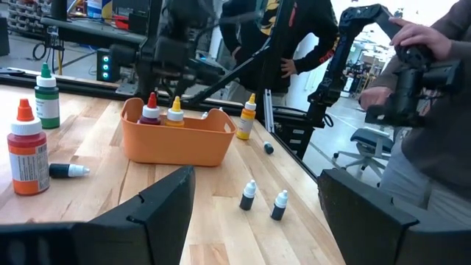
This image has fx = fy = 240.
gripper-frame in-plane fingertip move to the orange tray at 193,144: left by 91 mm; down by 110 mm
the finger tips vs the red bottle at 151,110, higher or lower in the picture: lower
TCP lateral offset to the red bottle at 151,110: left by 167 mm
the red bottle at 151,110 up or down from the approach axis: down
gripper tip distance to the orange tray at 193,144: 337 mm
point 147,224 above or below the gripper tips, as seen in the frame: below
